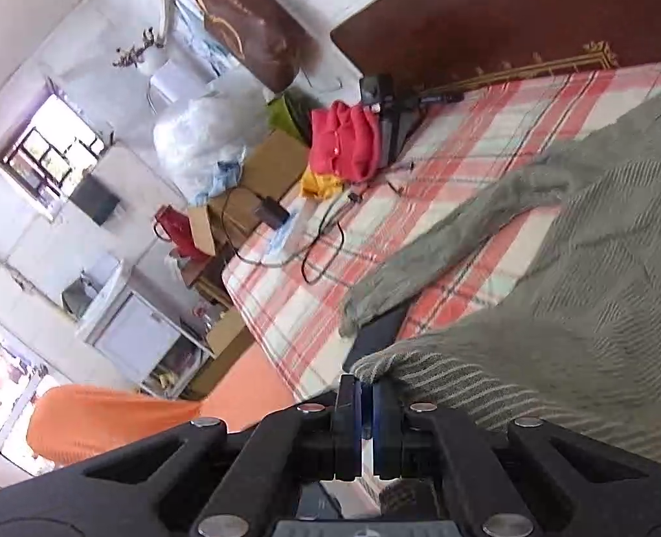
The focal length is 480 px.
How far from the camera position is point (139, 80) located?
1995mm

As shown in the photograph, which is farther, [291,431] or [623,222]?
[623,222]

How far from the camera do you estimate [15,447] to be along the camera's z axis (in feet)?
7.339

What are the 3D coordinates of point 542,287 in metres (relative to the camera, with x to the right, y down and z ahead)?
(0.176, 0.016, 0.378)

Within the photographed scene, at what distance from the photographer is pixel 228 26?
1.043 metres

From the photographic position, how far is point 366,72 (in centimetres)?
99.2

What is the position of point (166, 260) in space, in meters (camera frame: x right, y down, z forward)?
(-0.779, -0.037, 2.218)

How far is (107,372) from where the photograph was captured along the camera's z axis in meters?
2.237

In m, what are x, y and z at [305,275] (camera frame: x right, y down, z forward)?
(-0.040, 0.012, 0.799)

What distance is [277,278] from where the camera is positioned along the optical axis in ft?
2.897

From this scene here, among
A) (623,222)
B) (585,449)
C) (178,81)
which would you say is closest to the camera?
(585,449)

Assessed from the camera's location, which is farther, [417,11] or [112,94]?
[112,94]

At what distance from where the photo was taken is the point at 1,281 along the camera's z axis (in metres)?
2.034

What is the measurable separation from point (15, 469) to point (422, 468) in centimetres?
310.0

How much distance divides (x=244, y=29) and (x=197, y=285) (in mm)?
1235

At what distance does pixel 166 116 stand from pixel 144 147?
77.3 cm

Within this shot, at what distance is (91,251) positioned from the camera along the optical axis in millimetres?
2152

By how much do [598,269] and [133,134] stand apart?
2.152 metres

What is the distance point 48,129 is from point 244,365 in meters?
1.789

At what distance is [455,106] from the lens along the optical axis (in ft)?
2.576

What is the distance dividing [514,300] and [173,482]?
37.4 centimetres

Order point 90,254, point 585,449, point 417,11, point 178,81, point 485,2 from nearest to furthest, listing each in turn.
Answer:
point 585,449 < point 485,2 < point 417,11 < point 178,81 < point 90,254

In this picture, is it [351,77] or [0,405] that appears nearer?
[351,77]
